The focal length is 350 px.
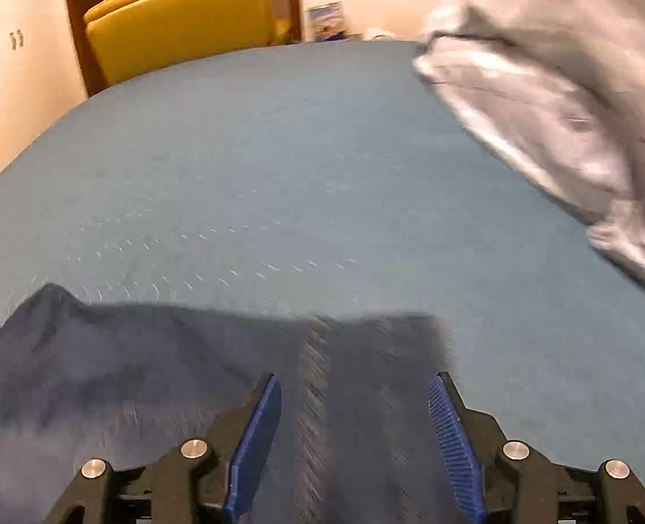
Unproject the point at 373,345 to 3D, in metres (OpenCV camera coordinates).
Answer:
(0.028, 0.046, 0.192)

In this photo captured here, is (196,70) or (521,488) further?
(196,70)

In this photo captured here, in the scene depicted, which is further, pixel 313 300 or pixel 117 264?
pixel 117 264

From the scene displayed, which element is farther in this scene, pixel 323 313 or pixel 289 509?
pixel 323 313

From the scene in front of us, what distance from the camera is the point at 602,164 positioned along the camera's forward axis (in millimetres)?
280

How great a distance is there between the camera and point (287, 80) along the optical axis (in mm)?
780

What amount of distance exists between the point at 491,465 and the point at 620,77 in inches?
14.05

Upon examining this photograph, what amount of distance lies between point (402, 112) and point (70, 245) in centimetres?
55.0

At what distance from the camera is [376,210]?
361 mm

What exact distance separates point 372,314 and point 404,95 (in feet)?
1.805

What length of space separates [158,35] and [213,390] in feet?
5.364

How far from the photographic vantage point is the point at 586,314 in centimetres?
24.2

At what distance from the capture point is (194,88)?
2.810 ft

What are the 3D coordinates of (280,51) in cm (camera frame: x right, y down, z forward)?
(-16.9, -76.9, 113.3)

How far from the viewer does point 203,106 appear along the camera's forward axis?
70.5cm

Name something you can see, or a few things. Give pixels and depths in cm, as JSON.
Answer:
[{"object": "blue bed", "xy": [296, 172], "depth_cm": 42.9}]

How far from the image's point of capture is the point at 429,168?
42.0 cm

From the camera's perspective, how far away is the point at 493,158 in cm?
44.1
